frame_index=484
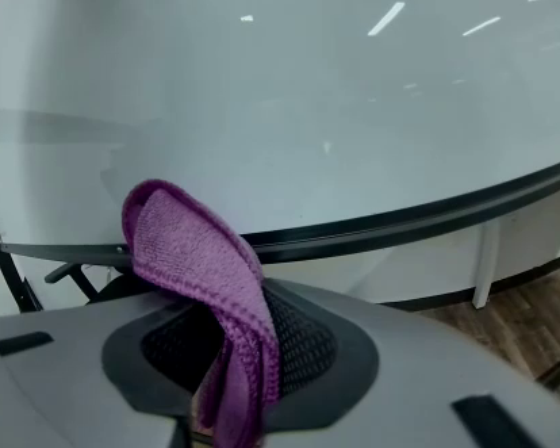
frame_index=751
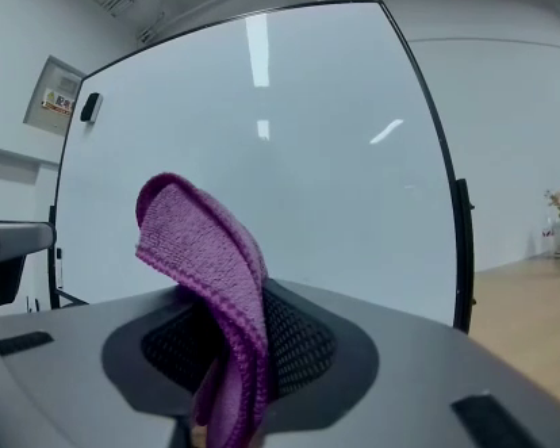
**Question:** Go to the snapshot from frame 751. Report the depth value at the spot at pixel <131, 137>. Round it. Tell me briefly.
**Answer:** 44 centimetres, roughly.

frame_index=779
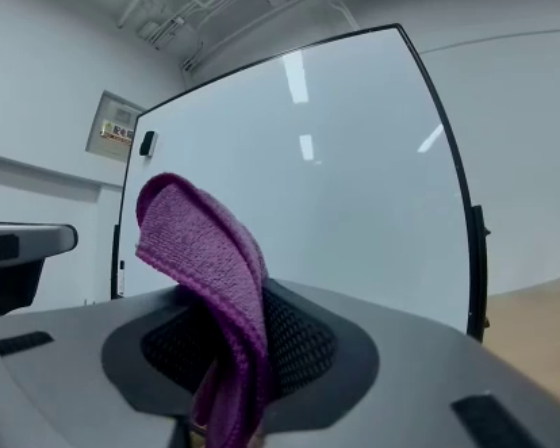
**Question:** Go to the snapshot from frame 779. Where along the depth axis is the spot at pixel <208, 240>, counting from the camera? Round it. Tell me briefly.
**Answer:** It's 8 centimetres away.

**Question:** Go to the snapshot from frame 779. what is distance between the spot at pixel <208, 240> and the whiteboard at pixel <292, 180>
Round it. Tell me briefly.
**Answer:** Looks like 46 centimetres.

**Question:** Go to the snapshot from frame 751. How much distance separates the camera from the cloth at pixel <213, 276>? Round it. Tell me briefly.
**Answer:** 7 centimetres from the camera.

